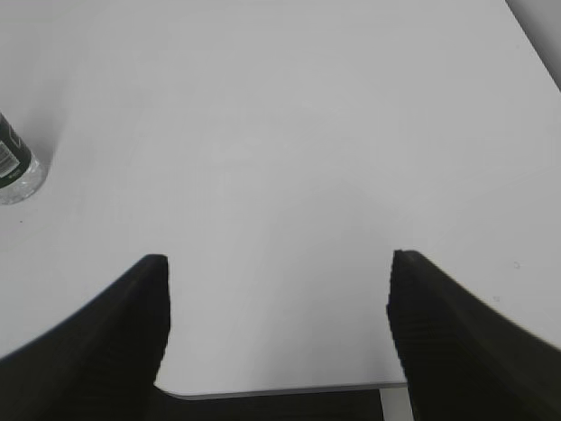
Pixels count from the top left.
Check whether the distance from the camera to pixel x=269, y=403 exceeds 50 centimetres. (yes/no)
no
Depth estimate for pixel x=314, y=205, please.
I'd estimate 41.8 centimetres.
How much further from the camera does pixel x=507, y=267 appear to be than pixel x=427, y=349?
My estimate is 27.9 centimetres.
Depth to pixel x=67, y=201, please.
Pixel x=67, y=201 sits about 43.3 centimetres away.
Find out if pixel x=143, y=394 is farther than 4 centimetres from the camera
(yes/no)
yes
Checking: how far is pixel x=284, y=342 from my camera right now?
Pixel x=284, y=342 sits about 35.1 centimetres away.
